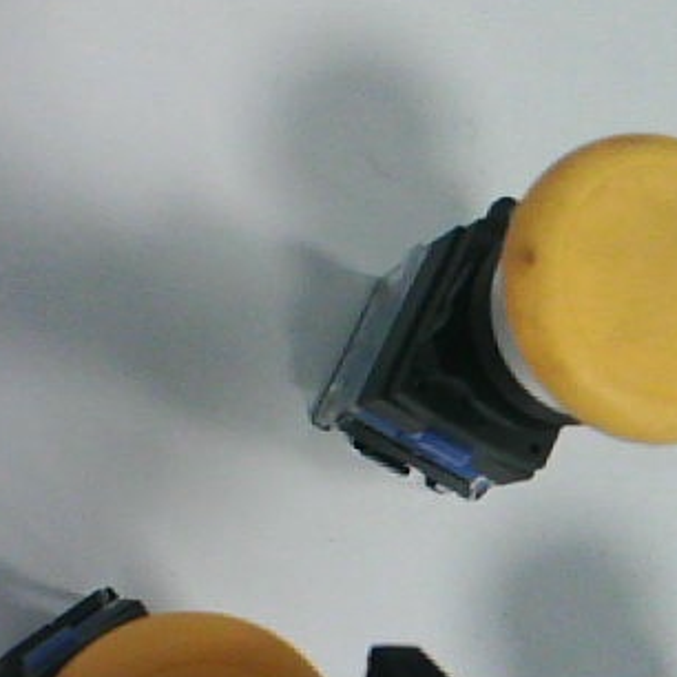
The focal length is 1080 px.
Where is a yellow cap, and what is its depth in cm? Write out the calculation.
Pixel: (649, 257)
Opposite edges: (649, 136), (649, 441)
Span in the image = 441 − 136 = 305 px
Real span ≈ 3.9 cm
Distance from the camera = focal length × real span / span in the image = 1080 × 3.9 / 305 = 13.8 cm
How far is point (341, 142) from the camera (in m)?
0.217
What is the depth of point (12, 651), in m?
0.180
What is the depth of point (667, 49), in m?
0.233
